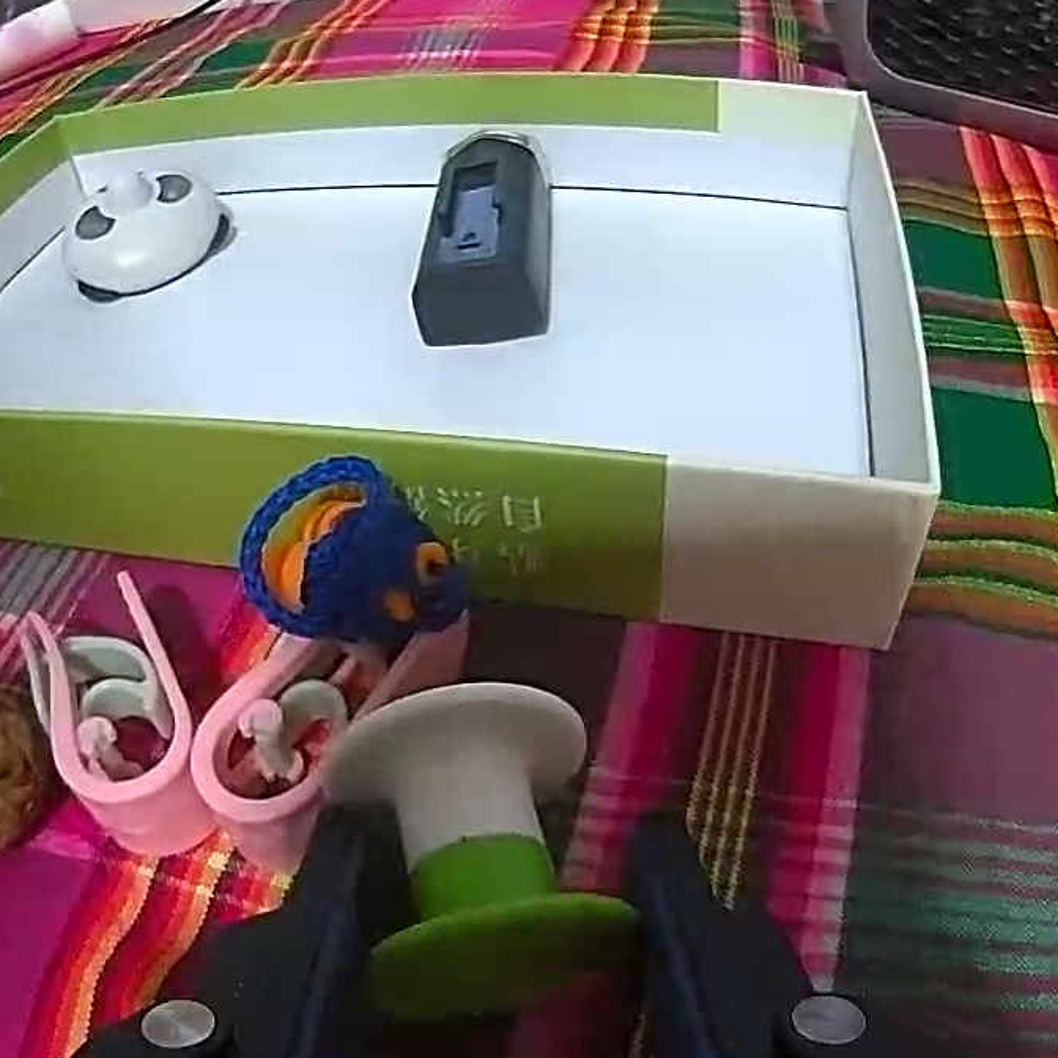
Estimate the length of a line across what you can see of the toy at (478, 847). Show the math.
Actual size ~ 3.9 cm
Endpoints: (441, 688), (517, 1008)
Size in the image = sqrt((517 - 441)**2 + (1008 - 688)**2) = 329 px
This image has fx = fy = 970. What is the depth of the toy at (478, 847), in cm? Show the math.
Distance from the camera = focal length * actual size / size in the image = 970 * 3.9 / 329 = 11.5 cm
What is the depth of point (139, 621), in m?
0.15
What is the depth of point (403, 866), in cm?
11.5
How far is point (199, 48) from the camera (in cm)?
39.7
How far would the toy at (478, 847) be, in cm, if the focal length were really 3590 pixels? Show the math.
Distance from the camera = focal length * actual size / size in the image = 3590 * 3.9 / 329 = 42.6 cm
